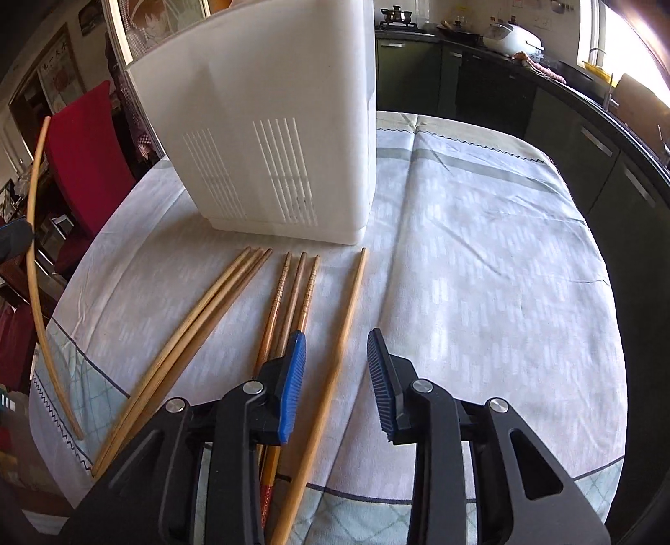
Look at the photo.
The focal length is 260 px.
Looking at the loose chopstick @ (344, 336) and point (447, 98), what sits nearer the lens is the loose chopstick @ (344, 336).
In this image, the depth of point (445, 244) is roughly 0.173 meters.
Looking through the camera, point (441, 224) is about 0.184 meters away.
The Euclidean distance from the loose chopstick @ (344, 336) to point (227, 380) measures 0.075 meters.
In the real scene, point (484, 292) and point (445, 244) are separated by 0.045 meters, point to point.
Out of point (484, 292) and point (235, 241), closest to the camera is point (484, 292).
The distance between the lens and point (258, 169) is 0.137 meters.
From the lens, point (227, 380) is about 0.136 meters away.
